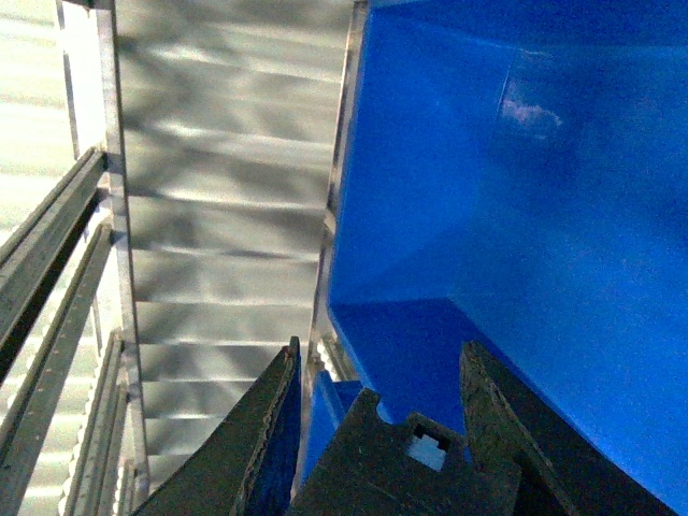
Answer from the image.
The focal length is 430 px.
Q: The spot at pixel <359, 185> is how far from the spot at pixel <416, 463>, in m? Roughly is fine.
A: Estimated: 0.36 metres.
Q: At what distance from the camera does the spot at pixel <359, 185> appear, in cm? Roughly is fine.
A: It's 42 centimetres away.
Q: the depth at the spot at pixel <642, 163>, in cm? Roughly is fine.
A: The spot at pixel <642, 163> sits about 29 centimetres away.
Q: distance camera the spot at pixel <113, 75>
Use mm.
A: The spot at pixel <113, 75> sits about 741 millimetres away.
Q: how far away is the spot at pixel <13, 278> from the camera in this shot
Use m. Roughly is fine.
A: 0.39 metres from the camera.
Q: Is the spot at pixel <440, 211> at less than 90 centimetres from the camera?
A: Yes.
